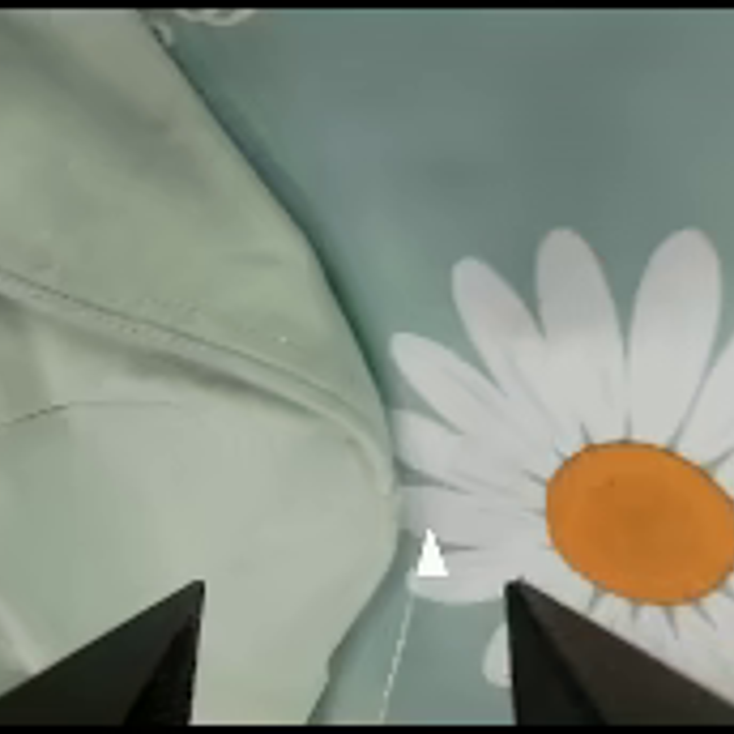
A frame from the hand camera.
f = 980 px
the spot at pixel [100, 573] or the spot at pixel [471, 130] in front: The spot at pixel [471, 130].
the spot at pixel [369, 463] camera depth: 0.227 m.
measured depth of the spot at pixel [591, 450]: 0.201 m.
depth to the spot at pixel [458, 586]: 0.233 m.
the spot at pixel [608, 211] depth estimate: 0.180 m.
